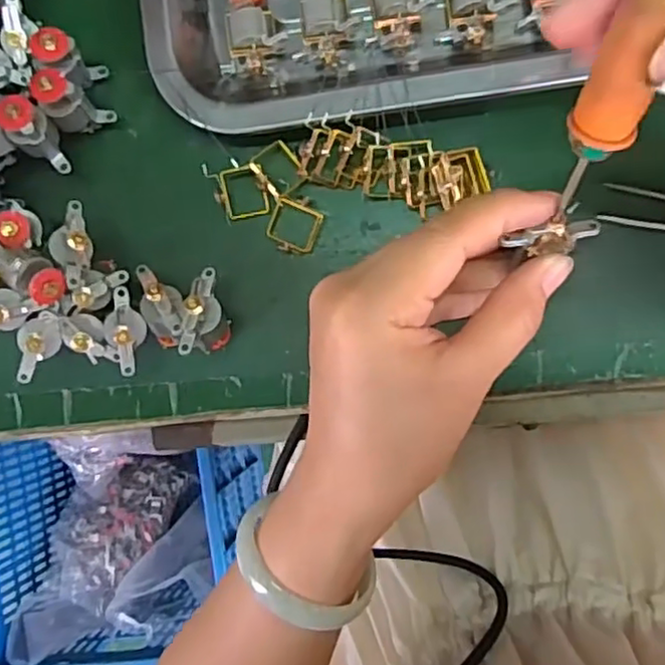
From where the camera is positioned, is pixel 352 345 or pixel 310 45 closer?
pixel 352 345

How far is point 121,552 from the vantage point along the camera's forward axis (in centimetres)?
95.1

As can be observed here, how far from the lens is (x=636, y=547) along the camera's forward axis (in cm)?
36.8

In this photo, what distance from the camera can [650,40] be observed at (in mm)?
157

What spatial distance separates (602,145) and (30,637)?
0.978 metres

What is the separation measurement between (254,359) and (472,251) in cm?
11.0

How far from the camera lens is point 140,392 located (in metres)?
0.286

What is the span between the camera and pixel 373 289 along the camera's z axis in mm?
205

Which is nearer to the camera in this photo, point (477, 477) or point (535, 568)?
point (535, 568)

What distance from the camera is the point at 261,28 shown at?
263 mm

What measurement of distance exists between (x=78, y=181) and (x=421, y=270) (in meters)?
0.169

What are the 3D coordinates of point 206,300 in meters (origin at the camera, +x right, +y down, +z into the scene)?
(-0.048, -0.012, 0.254)

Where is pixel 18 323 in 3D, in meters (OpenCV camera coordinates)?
(-0.122, -0.003, 0.259)

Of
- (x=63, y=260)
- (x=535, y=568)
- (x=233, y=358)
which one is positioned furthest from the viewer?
(x=535, y=568)

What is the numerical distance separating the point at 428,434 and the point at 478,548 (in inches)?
8.32

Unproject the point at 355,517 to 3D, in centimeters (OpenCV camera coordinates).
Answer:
(0.8, 6.3, 22.7)

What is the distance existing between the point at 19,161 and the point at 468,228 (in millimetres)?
194

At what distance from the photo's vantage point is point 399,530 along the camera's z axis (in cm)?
43.2

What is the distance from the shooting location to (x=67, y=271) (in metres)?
0.253

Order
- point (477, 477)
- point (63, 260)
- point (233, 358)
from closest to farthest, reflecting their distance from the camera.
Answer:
point (63, 260) → point (233, 358) → point (477, 477)

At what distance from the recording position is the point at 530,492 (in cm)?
42.3

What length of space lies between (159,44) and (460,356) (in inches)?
6.86

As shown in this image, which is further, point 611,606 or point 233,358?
point 611,606
